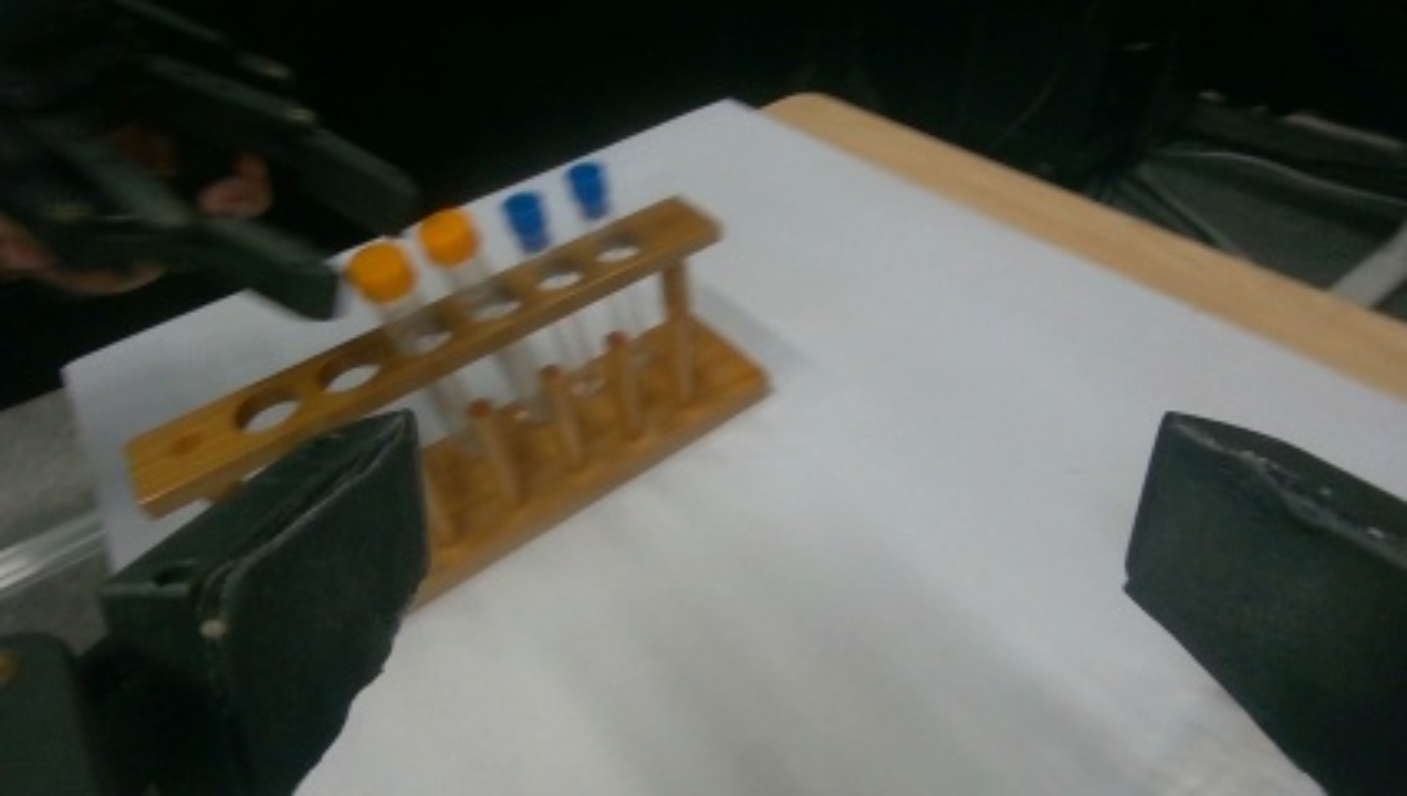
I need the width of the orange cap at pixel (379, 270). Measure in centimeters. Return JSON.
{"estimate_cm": 2.2}
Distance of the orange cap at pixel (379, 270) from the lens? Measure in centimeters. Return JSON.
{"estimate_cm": 24.3}
